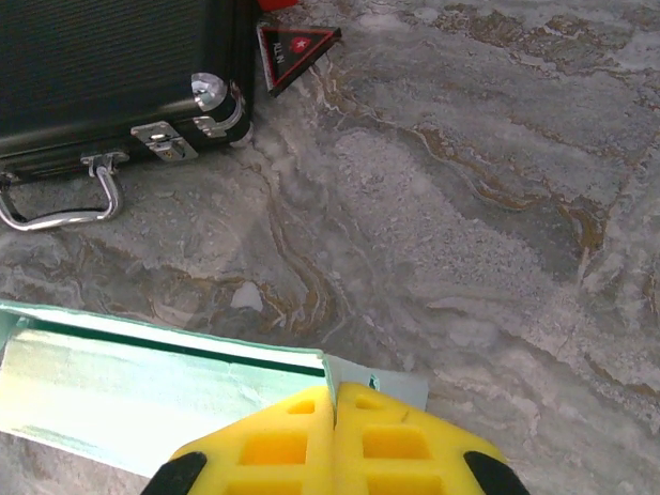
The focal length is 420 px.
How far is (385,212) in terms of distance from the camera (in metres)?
0.26

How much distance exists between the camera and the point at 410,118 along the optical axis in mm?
274

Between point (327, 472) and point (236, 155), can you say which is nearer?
point (327, 472)

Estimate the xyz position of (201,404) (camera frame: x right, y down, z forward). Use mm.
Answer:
(-38, 46, 122)

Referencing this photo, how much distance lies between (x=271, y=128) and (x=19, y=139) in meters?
0.16

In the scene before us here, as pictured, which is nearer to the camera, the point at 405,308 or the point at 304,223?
the point at 405,308

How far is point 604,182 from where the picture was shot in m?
0.23

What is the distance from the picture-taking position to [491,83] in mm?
268

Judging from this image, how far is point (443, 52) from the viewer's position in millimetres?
284

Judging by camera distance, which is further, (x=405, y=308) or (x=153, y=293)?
(x=153, y=293)

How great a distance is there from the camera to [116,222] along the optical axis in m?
0.30

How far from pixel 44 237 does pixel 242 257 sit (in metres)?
0.17

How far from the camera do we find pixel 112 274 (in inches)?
11.42

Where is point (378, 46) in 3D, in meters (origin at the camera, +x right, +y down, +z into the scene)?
(0.034, -0.144, 0.299)

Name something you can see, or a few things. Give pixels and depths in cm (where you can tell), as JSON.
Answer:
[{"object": "black case", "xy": [103, 57], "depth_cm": 26.6}, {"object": "paper box", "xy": [146, 395]}, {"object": "red triangular label", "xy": [294, 44], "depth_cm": 30.8}]

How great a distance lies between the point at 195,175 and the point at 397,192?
0.478 ft

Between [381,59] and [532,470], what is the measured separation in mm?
266

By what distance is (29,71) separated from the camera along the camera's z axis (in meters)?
0.28
